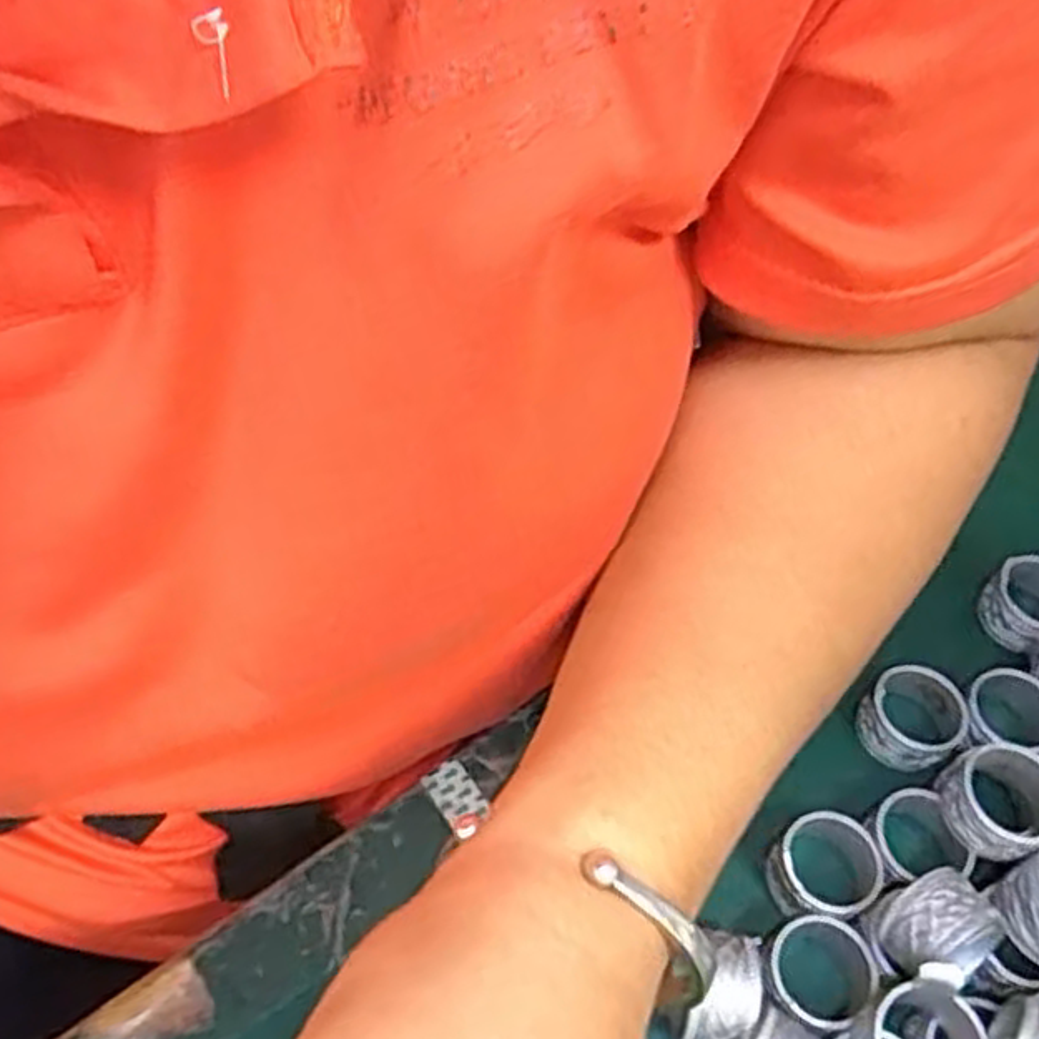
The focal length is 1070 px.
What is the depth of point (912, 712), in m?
0.309
